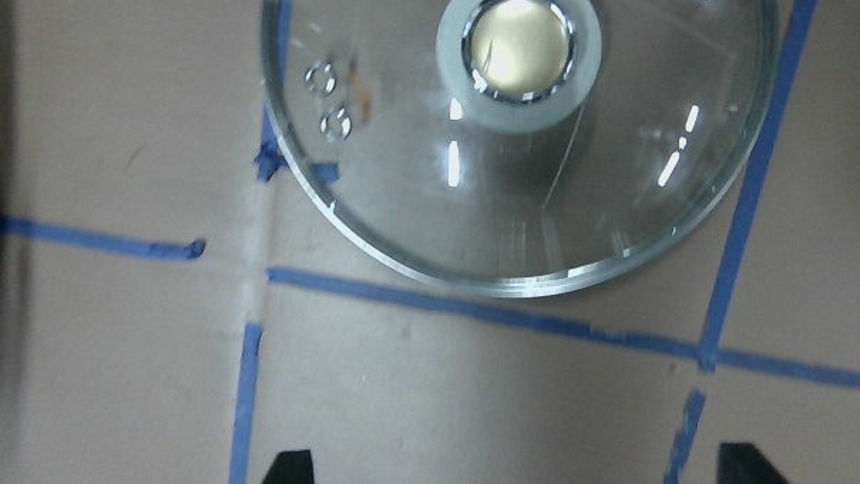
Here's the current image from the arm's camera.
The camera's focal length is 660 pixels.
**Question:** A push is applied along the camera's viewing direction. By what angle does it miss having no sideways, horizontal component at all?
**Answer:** around 16 deg

